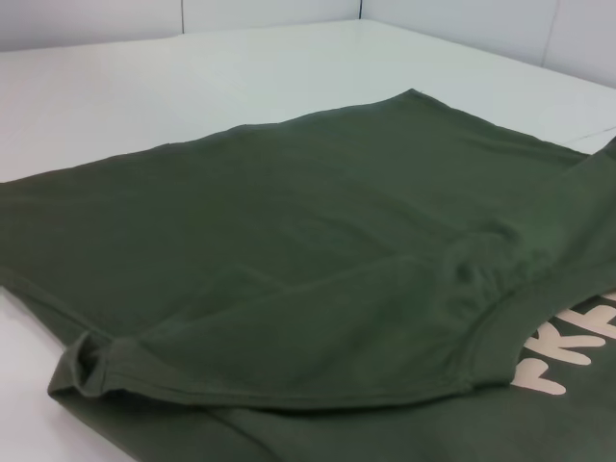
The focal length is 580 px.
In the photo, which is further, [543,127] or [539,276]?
[543,127]

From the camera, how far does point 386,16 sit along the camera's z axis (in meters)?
1.085

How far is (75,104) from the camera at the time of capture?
0.608 meters

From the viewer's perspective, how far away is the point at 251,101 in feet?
2.156

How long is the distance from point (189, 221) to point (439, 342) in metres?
0.192

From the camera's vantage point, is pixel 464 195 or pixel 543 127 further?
pixel 543 127

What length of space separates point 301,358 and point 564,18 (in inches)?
30.06

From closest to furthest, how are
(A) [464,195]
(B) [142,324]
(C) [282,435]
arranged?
(C) [282,435]
(B) [142,324]
(A) [464,195]

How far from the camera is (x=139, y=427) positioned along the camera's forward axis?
25.5 centimetres

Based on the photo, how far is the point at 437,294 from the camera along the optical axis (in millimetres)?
356

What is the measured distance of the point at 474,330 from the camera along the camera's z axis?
0.328 m

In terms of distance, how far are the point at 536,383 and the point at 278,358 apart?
0.129m

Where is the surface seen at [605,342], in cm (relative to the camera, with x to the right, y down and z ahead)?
(16.7, 5.9, 32.5)

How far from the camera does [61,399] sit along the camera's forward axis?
0.866 feet

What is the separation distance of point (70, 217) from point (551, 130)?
501 mm

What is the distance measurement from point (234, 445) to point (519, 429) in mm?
128

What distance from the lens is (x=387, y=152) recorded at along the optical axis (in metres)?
0.552

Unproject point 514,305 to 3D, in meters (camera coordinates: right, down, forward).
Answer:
(0.126, 0.042, 0.350)

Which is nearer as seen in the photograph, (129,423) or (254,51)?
(129,423)

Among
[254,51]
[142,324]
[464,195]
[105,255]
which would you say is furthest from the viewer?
[254,51]

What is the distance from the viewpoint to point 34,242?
1.235ft

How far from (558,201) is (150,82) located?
0.465 m

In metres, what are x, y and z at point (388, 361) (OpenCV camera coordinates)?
(0.045, 0.065, 0.301)
